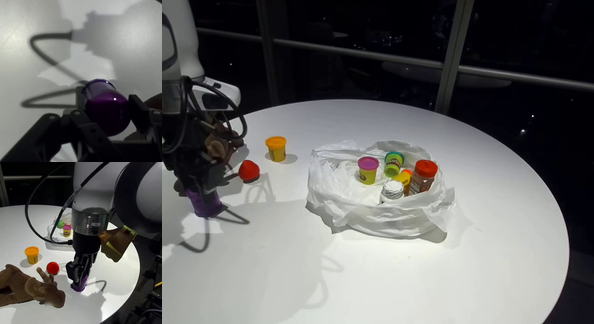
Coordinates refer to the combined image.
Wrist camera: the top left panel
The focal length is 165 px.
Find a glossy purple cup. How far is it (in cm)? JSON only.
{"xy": [107, 114], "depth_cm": 15.2}
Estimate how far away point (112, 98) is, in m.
0.151
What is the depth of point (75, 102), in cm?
20.7
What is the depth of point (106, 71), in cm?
19.8
